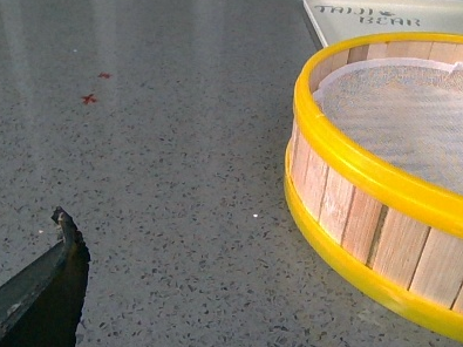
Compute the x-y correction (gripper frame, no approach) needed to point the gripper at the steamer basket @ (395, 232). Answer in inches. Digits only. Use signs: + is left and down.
(-2.2, 2.2)
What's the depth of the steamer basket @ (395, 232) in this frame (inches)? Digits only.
7.6
